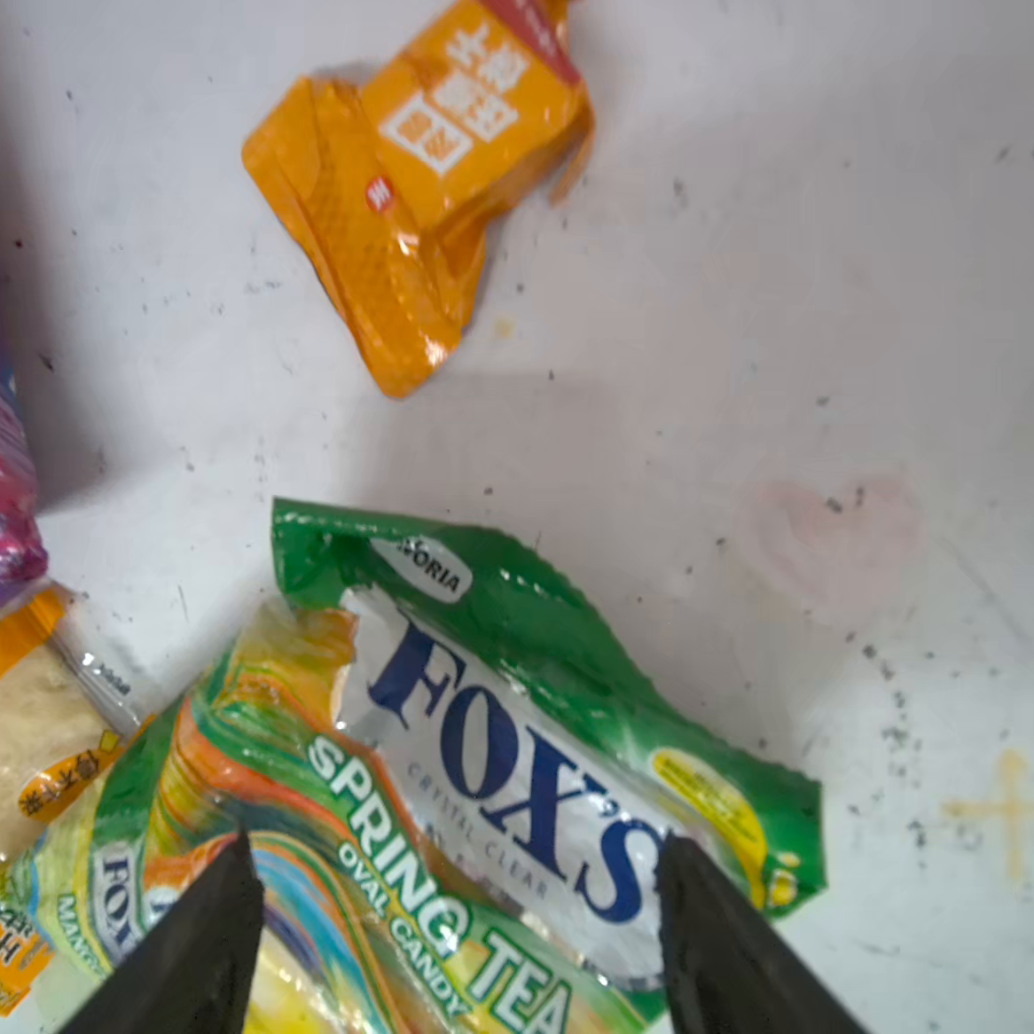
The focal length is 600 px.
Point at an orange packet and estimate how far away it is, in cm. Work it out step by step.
Position in the image: (388, 167)
Edges: (313, 262), (587, 95)
Size in the image = √((587 − 313)² + (262 − 95)²) = 321 px
Physical size ≈ 7.0 cm
Distance from the camera = focal length × physical size ÷ size in the image = 600 × 7.0 ÷ 321 = 13.1 cm
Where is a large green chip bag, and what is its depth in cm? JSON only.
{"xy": [453, 765], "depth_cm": 10.9}
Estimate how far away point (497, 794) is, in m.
0.11
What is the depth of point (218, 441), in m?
0.16
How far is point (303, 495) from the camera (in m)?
0.15
